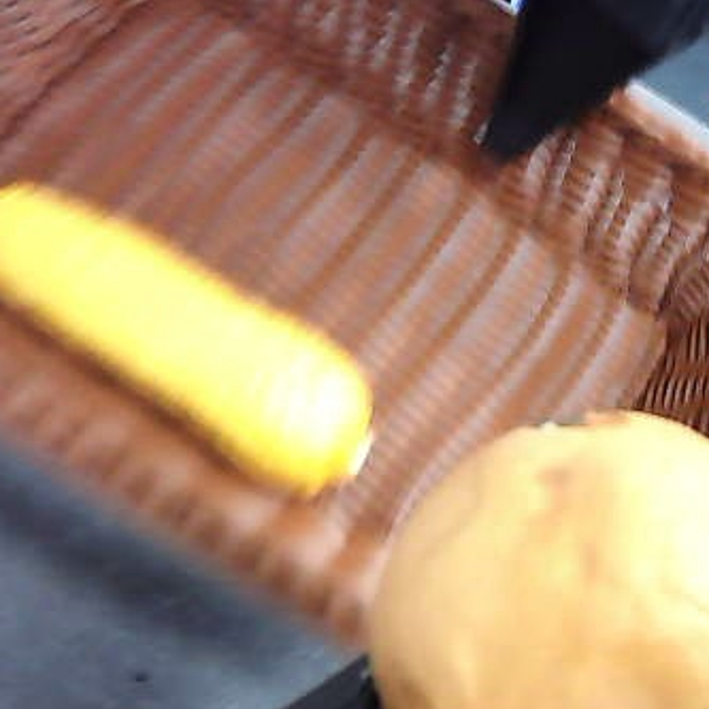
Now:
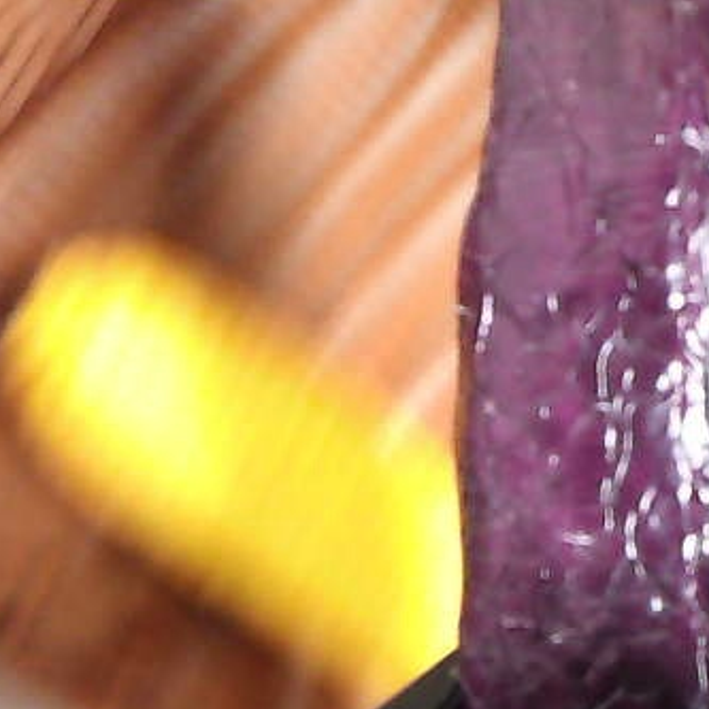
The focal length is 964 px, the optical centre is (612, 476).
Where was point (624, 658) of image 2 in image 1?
moved
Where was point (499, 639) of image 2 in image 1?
moved
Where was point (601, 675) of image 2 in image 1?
moved
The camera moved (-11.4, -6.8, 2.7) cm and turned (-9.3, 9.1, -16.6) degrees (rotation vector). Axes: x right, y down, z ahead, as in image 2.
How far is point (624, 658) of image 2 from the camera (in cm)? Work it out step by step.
In image 1: it moved, so can't triangulate
Estimated depth ≈ 9.4 cm
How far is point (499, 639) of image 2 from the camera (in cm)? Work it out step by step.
In image 1: it moved, so can't triangulate
Estimated depth ≈ 9.7 cm
